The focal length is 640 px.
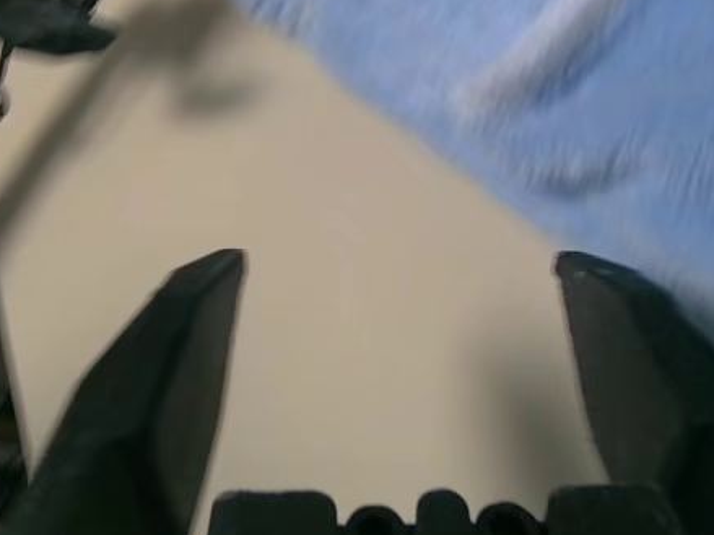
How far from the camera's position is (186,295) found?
0.102 metres

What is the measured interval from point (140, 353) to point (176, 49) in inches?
10.52

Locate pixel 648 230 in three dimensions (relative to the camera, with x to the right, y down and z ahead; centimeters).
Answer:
(6.6, -0.9, 14.8)

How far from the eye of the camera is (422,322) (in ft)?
0.572

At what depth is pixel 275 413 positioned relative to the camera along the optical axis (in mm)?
191

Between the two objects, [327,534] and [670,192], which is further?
[670,192]

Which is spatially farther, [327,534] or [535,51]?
[535,51]

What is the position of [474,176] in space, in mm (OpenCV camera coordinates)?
(33, -26, 182)

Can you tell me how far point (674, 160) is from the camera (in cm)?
14.7

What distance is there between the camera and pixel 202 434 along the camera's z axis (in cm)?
10.0

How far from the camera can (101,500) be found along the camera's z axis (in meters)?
0.073

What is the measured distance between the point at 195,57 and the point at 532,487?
0.813ft

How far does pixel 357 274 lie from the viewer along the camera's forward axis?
19.3cm

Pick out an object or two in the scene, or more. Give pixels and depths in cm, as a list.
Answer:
- towel [584,41]: 16.9 cm

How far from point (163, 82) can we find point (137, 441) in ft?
0.892

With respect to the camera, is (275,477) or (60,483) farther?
(275,477)

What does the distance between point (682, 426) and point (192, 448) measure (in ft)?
0.215

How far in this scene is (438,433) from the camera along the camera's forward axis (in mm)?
160
